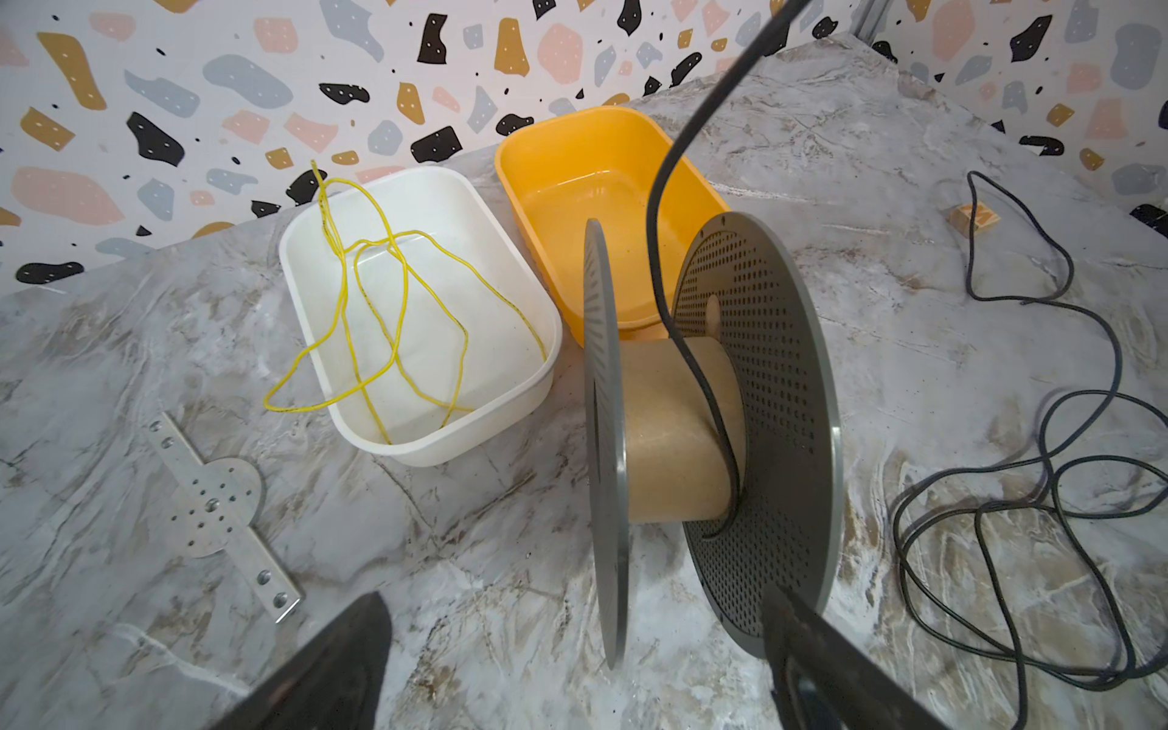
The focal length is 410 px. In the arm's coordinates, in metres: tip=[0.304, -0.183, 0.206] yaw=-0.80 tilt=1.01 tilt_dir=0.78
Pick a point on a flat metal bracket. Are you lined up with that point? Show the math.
Flat metal bracket: pixel (212, 505)
Spot straight below the gripper: (574, 640)
Offset right in the image ≈ -0.264 m
Offset up in the image ≈ 0.081 m
Image right, in the arm's axes = (cos(yaw), sin(yaw)) = (cos(-0.80), sin(-0.80)) = (0.697, -0.717)
Image up, in the arm's axes = (-sin(yaw), cos(yaw)) = (0.717, 0.697)
Move = offset right · image right + offset up · image up = -0.264 · (0.697, -0.717) + 0.081 · (0.717, 0.697) = (-0.126, 0.246) m
Goal = tip + move = (0.304, -0.183) + (-0.126, 0.246) = (0.178, 0.063) m
Length of the move = √((-0.126)² + 0.246²) = 0.276 m
Lined up (within 0.02 m)? 0.276 ≥ 0.02, so no
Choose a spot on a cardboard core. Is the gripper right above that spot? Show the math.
Cardboard core: pixel (670, 429)
Spot straight below the gripper: (574, 640)
Offset right in the image ≈ 0.041 m
Offset up in the image ≈ 0.069 m
Image right, in the arm's axes = (cos(yaw), sin(yaw)) = (cos(-0.80), sin(-0.80)) = (0.697, -0.717)
Image up, in the arm's axes = (-sin(yaw), cos(yaw)) = (0.717, 0.697)
Move = offset right · image right + offset up · image up = 0.041 · (0.697, -0.717) + 0.069 · (0.717, 0.697) = (0.078, 0.019) m
Goal = tip + move = (0.304, -0.183) + (0.078, 0.019) = (0.382, -0.164) m
Length of the move = √(0.078² + 0.019²) = 0.080 m
Lined up (within 0.02 m)? 0.080 ≥ 0.02, so no
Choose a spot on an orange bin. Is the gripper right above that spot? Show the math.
Orange bin: pixel (607, 183)
Spot straight below the gripper: (574, 640)
Offset right in the image ≈ 0.039 m
Offset up in the image ≈ 0.406 m
Image right, in the arm's axes = (cos(yaw), sin(yaw)) = (cos(-0.80), sin(-0.80)) = (0.697, -0.717)
Image up, in the arm's axes = (-sin(yaw), cos(yaw)) = (0.717, 0.697)
Move = offset right · image right + offset up · image up = 0.039 · (0.697, -0.717) + 0.406 · (0.717, 0.697) = (0.318, 0.255) m
Goal = tip + move = (0.304, -0.183) + (0.318, 0.255) = (0.622, 0.072) m
Length of the move = √(0.318² + 0.255²) = 0.408 m
Lined up (within 0.02 m)? 0.408 ≥ 0.02, so no
